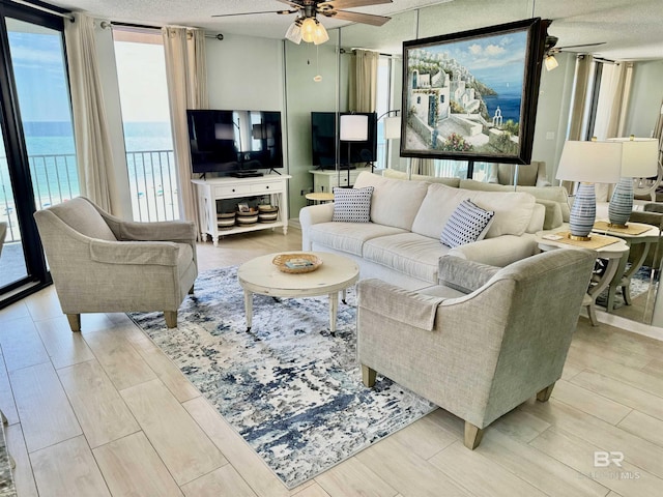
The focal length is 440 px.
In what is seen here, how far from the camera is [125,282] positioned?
299cm

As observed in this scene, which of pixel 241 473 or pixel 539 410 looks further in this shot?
pixel 539 410

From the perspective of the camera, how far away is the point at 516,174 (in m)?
3.79

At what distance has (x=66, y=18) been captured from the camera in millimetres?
4293

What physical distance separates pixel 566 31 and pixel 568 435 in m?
2.92

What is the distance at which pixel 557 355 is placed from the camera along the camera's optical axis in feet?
6.95

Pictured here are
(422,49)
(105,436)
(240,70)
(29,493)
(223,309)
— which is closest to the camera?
(29,493)

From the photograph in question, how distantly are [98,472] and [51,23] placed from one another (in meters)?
4.20

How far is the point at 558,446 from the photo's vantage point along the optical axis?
6.51ft

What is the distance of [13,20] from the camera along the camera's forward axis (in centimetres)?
376

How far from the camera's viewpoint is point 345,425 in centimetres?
212

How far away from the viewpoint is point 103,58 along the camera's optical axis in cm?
471

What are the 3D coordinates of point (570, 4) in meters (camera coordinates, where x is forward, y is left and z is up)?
(3.29, -1.79, 1.83)

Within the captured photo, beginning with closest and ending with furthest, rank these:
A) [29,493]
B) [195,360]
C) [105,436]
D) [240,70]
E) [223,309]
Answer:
1. [29,493]
2. [105,436]
3. [195,360]
4. [223,309]
5. [240,70]

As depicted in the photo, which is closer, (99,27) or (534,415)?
(534,415)

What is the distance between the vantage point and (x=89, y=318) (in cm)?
334

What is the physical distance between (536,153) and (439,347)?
2.43 meters

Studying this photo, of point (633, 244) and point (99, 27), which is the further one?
point (99, 27)

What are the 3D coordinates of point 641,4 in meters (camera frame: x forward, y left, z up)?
(2.82, -2.00, 1.57)

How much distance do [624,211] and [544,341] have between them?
175 cm

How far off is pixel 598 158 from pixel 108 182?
15.0ft

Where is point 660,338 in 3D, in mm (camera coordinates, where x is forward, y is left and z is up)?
(2984, -2242, -611)

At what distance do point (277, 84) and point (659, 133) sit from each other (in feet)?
14.9
